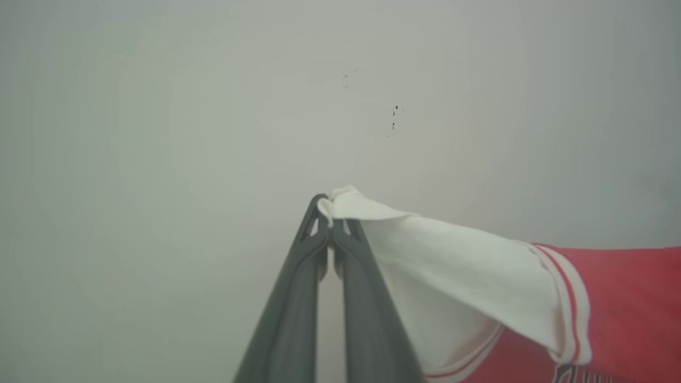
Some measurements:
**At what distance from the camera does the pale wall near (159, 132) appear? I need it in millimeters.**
Approximately 344 mm.

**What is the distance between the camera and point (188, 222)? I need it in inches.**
That's 14.6 in.

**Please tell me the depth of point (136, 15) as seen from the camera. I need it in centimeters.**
It's 31.3 cm away.

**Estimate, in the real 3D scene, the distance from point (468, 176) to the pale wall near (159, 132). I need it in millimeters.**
About 480 mm apart.

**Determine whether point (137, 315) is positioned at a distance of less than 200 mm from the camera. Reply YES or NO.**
NO

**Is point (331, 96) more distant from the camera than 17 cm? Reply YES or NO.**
YES

